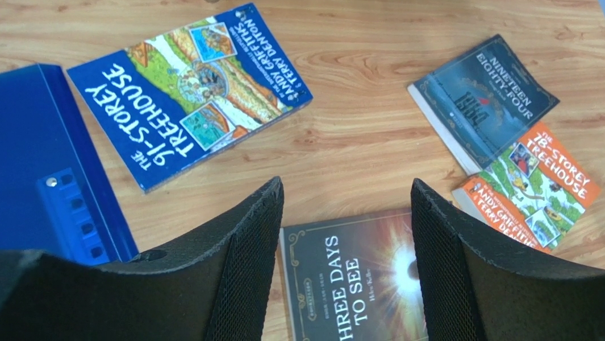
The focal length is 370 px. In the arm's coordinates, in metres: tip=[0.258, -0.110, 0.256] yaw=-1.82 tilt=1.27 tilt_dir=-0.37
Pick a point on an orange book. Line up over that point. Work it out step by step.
Orange book: pixel (529, 187)
Going straight down, the gripper lands at: (259, 242)
Offset right in the image ≈ 0.346 m
Offset up in the image ≈ 0.082 m
Image right, in the arm's axes = (cos(yaw), sin(yaw)) = (cos(-1.82), sin(-1.82)) = (-0.247, -0.969)
Image up, in the arm's axes = (-sin(yaw), cos(yaw)) = (0.969, -0.247)
Move = offset right × image right + offset up × image up = 0.346 × (-0.247, -0.969) + 0.082 × (0.969, -0.247) = (-0.006, -0.356) m
New position = tip + move = (0.258, -0.110) + (-0.006, -0.356) = (0.252, -0.466) m
Length of the move = √((-0.006)² + (-0.356)²) = 0.356 m
Already lined up (within 0.02 m)? 0.356 ≥ 0.02, so no
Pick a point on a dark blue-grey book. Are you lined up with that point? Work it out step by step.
Dark blue-grey book: pixel (483, 98)
Going straight down, the gripper lands at: (259, 242)
Offset right in the image ≈ 0.293 m
Offset up in the image ≈ 0.208 m
Image right, in the arm's axes = (cos(yaw), sin(yaw)) = (cos(-1.82), sin(-1.82)) = (-0.247, -0.969)
Image up, in the arm's axes = (-sin(yaw), cos(yaw)) = (0.969, -0.247)
Move = offset right × image right + offset up × image up = 0.293 × (-0.247, -0.969) + 0.208 × (0.969, -0.247) = (0.129, -0.335) m
New position = tip + move = (0.258, -0.110) + (0.129, -0.335) = (0.387, -0.445) m
Length of the move = √(0.129² + (-0.335)²) = 0.359 m
Lined up (within 0.02 m)? 0.359 ≥ 0.02, so no
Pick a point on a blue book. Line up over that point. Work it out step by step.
Blue book: pixel (188, 94)
Going straight down, the gripper lands at: (259, 242)
Offset right in the image ≈ -0.085 m
Offset up in the image ≈ 0.137 m
Image right, in the arm's axes = (cos(yaw), sin(yaw)) = (cos(-1.82), sin(-1.82)) = (-0.247, -0.969)
Image up, in the arm's axes = (-sin(yaw), cos(yaw)) = (0.969, -0.247)
Move = offset right × image right + offset up × image up = -0.085 × (-0.247, -0.969) + 0.137 × (0.969, -0.247) = (0.154, 0.049) m
New position = tip + move = (0.258, -0.110) + (0.154, 0.049) = (0.412, -0.061) m
Length of the move = √(0.154² + 0.049²) = 0.162 m
Already lined up (within 0.02 m)? 0.162 ≥ 0.02, so no
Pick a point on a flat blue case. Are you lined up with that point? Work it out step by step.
Flat blue case: pixel (30, 161)
Going straight down, the gripper lands at: (259, 242)
Offset right in the image ≈ -0.201 m
Offset up in the image ≈ 0.057 m
Image right, in the arm's axes = (cos(yaw), sin(yaw)) = (cos(-1.82), sin(-1.82)) = (-0.247, -0.969)
Image up, in the arm's axes = (-sin(yaw), cos(yaw)) = (0.969, -0.247)
Move = offset right × image right + offset up × image up = -0.201 × (-0.247, -0.969) + 0.057 × (0.969, -0.247) = (0.105, 0.181) m
New position = tip + move = (0.258, -0.110) + (0.105, 0.181) = (0.363, 0.071) m
Length of the move = √(0.105² + 0.181²) = 0.209 m
Lined up (within 0.02 m)? 0.209 ≥ 0.02, so no
